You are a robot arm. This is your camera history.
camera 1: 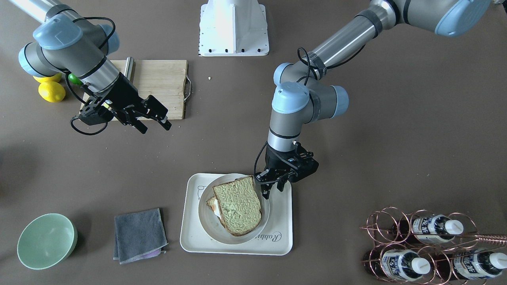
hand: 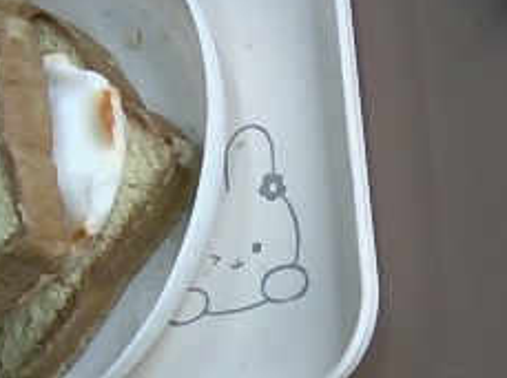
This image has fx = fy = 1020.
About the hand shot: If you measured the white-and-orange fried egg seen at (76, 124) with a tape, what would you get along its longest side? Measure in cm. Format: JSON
{"answer_cm": 5.7}
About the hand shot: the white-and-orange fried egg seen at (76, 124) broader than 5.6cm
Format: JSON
{"answer": false}
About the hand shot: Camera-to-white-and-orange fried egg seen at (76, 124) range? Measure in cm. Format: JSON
{"answer_cm": 34.2}
